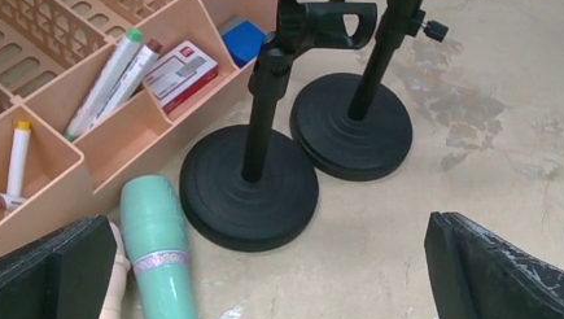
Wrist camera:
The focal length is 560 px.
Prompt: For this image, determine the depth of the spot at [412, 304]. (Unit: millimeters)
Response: ~428 mm

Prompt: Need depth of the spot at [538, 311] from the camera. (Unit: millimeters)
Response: ~85 mm

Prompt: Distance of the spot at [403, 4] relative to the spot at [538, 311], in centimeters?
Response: ~31.7 cm

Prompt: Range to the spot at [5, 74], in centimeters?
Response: ~48.3 cm

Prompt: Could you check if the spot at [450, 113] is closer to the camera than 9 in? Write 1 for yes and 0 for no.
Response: 0

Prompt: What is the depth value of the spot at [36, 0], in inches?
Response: ~17.4 in

